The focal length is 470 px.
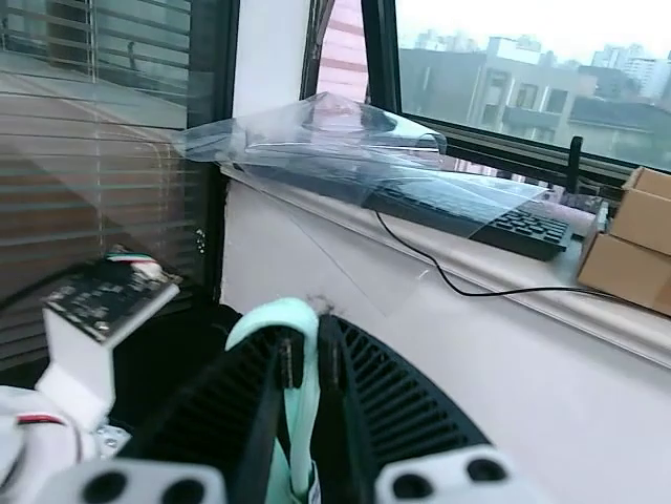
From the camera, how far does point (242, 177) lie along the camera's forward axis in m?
0.660

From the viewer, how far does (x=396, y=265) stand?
53.6 centimetres

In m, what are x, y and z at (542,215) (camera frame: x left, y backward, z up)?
(-0.219, -0.530, 0.041)

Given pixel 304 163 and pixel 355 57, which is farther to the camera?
pixel 355 57

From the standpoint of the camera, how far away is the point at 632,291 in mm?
388

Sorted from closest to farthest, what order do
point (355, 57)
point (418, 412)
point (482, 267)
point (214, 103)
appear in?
point (418, 412)
point (482, 267)
point (214, 103)
point (355, 57)

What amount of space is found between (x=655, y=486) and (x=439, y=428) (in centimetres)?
45.6

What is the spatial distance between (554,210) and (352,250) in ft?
0.786

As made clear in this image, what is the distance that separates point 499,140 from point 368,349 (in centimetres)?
78.5

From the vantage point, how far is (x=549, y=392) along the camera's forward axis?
46.2 cm

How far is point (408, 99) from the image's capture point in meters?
0.915

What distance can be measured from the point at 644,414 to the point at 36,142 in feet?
2.303

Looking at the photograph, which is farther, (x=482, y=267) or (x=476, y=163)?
(x=476, y=163)

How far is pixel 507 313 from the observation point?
1.522 ft

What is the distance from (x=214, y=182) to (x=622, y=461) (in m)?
0.622

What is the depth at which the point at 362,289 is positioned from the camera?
594mm

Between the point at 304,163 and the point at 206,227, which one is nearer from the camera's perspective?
the point at 304,163

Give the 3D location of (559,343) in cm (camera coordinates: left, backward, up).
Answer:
(-19.7, -44.0, -8.5)

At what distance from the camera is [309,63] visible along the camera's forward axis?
2.592 ft

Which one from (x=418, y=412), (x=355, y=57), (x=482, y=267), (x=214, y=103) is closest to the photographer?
(x=418, y=412)

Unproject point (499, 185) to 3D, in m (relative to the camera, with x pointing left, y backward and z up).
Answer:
(-0.181, -0.562, 0.079)

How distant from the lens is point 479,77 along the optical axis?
818 mm

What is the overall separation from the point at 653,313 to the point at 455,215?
19.3 cm
